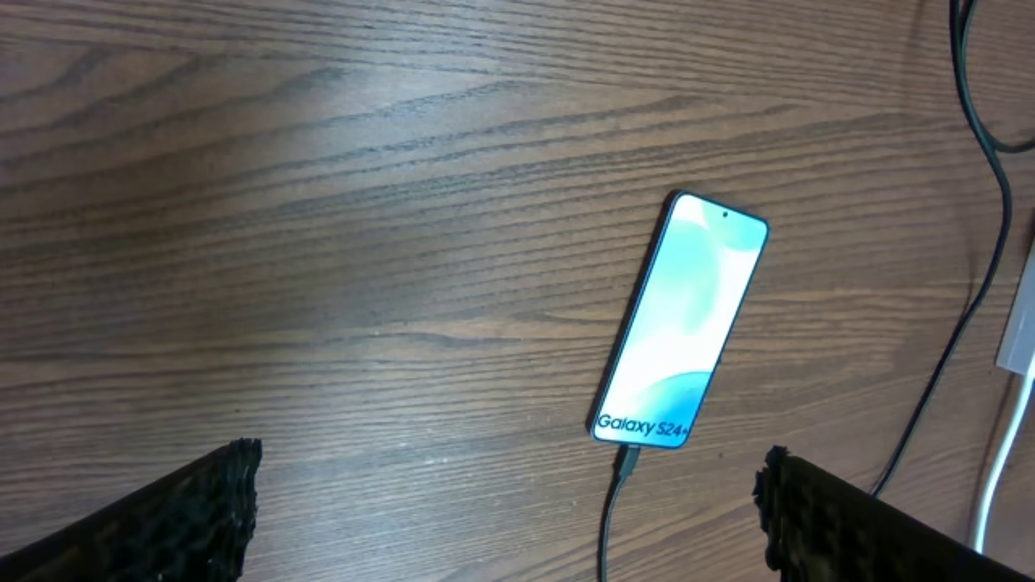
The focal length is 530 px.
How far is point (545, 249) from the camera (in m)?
0.284
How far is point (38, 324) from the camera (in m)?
0.214
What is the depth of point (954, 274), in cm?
41.0
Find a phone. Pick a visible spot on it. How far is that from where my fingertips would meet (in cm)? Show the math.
Where the fingertips would meet: pixel (513, 478), depth ≈ 9.5 cm
Phone: pixel (709, 236), depth ≈ 30.8 cm
Forward = object depth - fingertip depth = 30.8 - 9.5 = 21.3 cm
Right of the fingertips ≈ 11.2 cm
Down from the fingertips ≈ -6.6 cm
Total distance = √(forward² + right² + down²) = √(21.3² + 11.2² + (-6.6)²) = 25.0 cm
